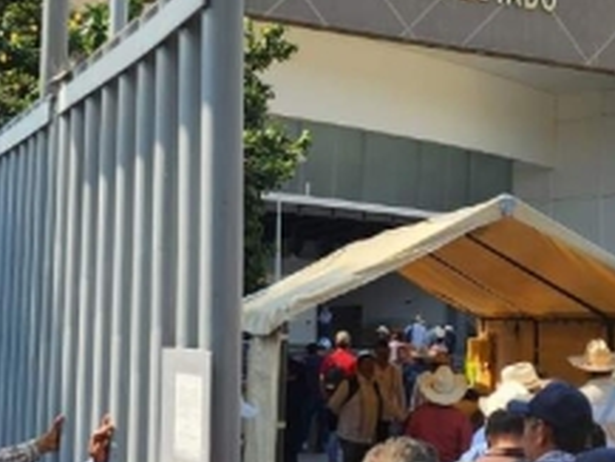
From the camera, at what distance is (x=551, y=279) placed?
40.6 ft

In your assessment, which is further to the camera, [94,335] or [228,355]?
[94,335]

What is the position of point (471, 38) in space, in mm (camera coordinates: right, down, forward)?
(3783, -4423, 29697)

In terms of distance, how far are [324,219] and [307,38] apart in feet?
15.0

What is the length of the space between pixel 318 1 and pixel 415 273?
14.9m

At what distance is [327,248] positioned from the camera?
3478 centimetres

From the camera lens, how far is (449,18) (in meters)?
29.4

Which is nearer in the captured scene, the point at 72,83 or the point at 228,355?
the point at 228,355

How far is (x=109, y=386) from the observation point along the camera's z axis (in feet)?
14.9

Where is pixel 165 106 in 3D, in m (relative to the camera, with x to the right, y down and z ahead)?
(-0.44, -0.38, 4.03)

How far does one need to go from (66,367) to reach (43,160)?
38.0 inches

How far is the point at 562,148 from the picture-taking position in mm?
34571

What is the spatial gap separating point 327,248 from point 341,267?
2417cm

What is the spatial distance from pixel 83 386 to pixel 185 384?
1.22 m

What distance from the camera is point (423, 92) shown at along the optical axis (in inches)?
1227

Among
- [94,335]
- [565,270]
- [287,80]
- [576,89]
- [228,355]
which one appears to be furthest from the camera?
[576,89]

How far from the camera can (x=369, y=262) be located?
10.4 metres

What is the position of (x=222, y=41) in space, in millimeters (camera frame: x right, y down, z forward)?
(-234, -525, 3603)

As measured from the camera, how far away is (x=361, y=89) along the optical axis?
30.0 meters

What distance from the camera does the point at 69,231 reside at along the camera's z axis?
16.5 ft

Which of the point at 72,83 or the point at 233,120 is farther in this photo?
the point at 72,83

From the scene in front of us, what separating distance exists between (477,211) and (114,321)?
20.0ft

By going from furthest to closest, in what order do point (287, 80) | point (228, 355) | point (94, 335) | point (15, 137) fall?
point (287, 80), point (15, 137), point (94, 335), point (228, 355)
